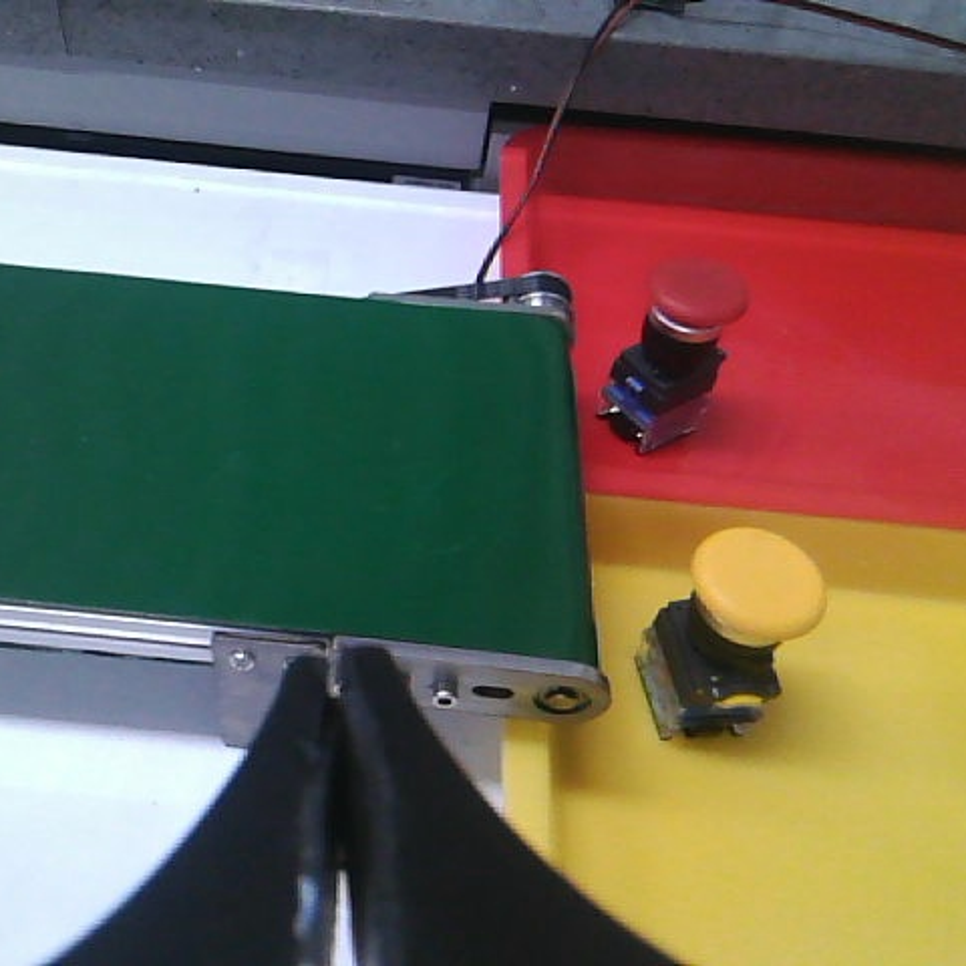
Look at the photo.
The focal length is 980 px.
Does the red button at <701, 292> measure less than 0.62 in in width? (yes/no)
No.
does moving the yellow button at <759, 588> to the red tray at <844, 413> mean bringing it closer to the camera or farther from the camera?
Farther.
To place the red tray at <844, 413> at the yellow button at <759, 588>, would a person move it down or up in the picture?
Down.
Is the yellow button at <759, 588> broader than 0.7 in? (yes/no)
Yes.
Please state whether the yellow button at <759, 588> is down or up from the red button at <701, 292> in the image frame.
Down.
